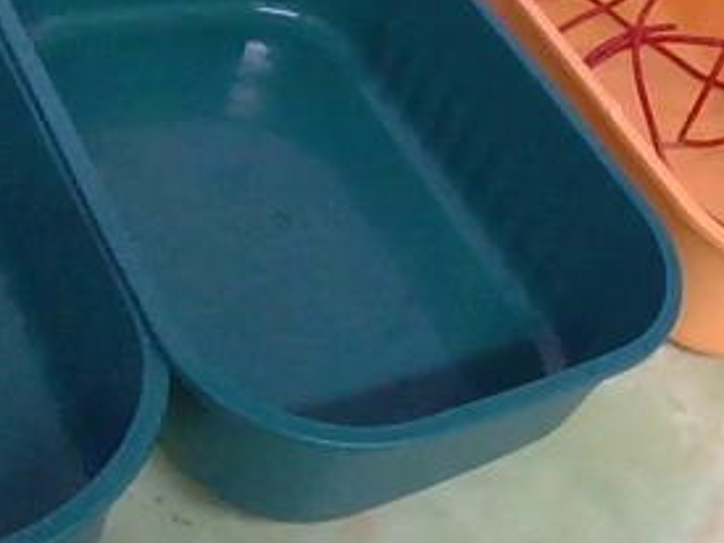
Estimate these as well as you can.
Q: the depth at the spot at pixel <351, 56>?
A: 43.0 cm
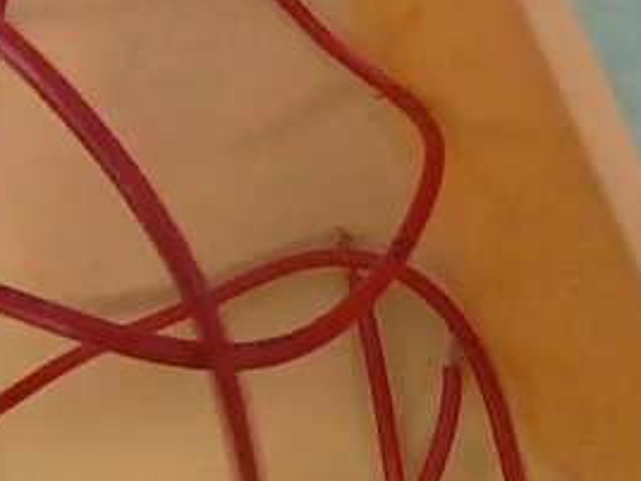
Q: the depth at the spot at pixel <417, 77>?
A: 16.2 cm
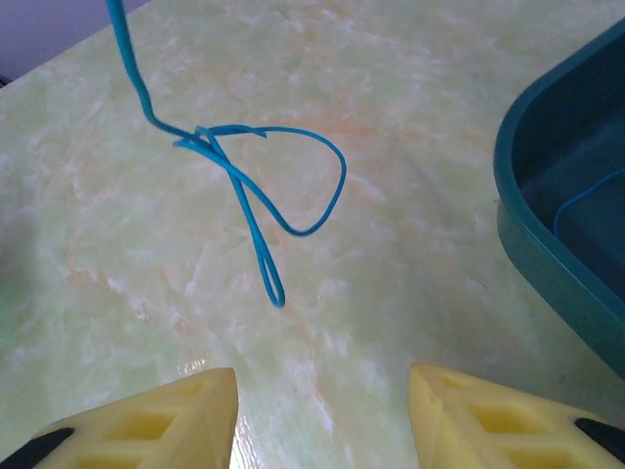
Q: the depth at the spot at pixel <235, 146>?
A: 26.1 cm
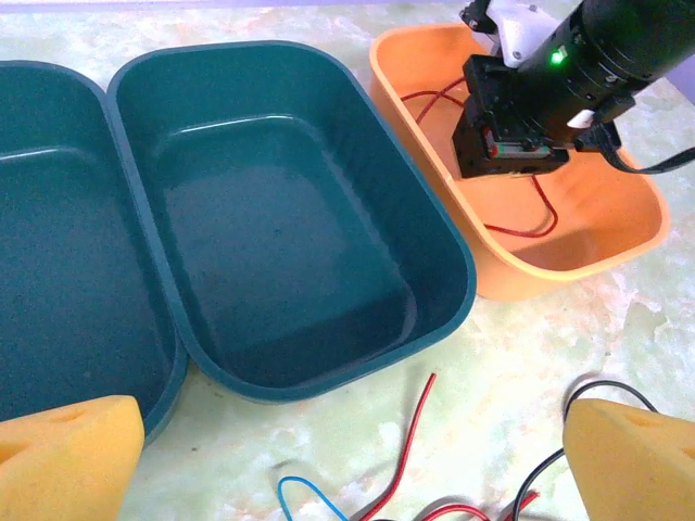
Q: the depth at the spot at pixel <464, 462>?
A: 25.3 cm
